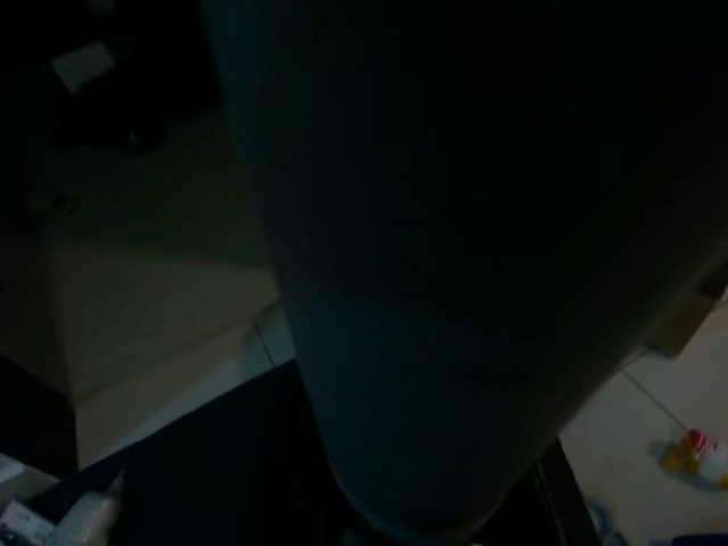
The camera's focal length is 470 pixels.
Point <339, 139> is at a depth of 2.0 in.
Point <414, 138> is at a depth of 1.9 in.
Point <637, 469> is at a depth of 29.0 in.
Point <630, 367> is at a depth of 33.2 in.
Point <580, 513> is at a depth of 2.7 in.
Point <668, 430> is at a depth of 30.1 in.
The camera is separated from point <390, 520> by 2.7 in.
